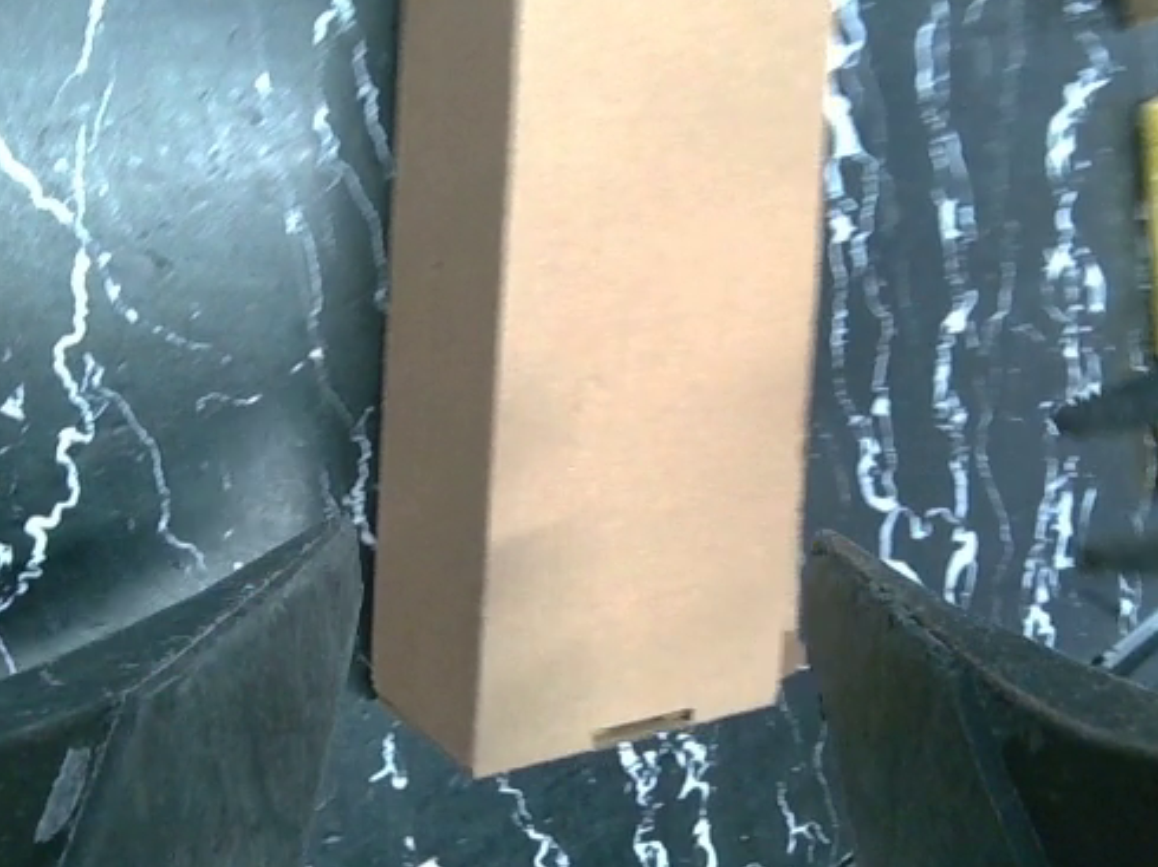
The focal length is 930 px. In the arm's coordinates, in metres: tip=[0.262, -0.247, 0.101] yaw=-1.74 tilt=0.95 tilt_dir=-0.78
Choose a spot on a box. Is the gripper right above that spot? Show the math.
Box: at (613, 131)
Where the gripper would land: (345, 470)
Offset right in the image: about 0.038 m
Offset up in the image: about 0.074 m
Image right, in the arm's axes = (cos(yaw), sin(yaw)) = (cos(-1.74), sin(-1.74)) = (-0.168, -0.986)
Image up, in the arm's axes = (-sin(yaw), cos(yaw)) = (0.986, -0.168)
Move = offset right * image right + offset up * image up = 0.038 * (-0.168, -0.986) + 0.074 * (0.986, -0.168) = (0.067, -0.050) m
Target = tip + move = (0.262, -0.247) + (0.067, -0.050) = (0.329, -0.297) m
Distance to move = sqrt(0.067^2 + (-0.050)^2) = 0.084 m
Lined up (within 0.02 m)? 0.084 >= 0.02, so no
